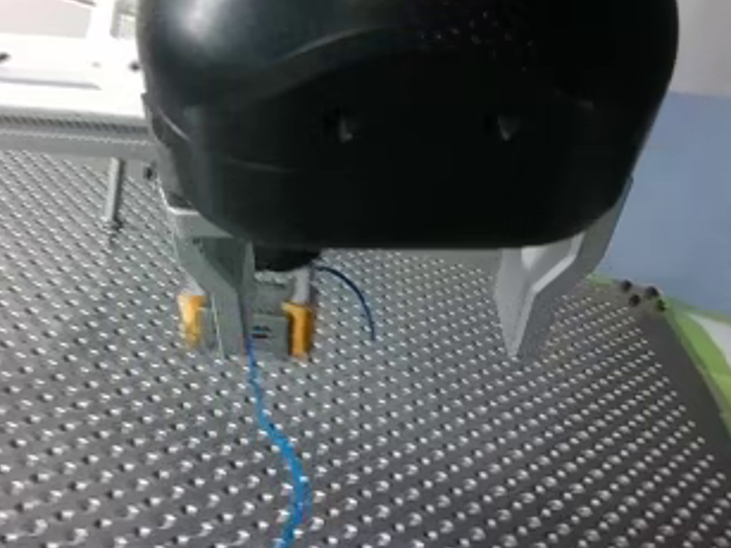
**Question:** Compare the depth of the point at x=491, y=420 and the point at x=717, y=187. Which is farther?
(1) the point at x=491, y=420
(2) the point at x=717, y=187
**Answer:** 2

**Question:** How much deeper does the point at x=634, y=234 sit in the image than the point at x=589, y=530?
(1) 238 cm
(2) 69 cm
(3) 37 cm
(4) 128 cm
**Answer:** 3

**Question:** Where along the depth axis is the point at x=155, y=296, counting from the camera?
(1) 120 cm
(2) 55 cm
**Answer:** 2

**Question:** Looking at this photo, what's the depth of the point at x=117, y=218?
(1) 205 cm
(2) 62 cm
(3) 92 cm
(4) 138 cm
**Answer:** 2

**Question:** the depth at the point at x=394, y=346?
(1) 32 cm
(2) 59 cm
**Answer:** 2

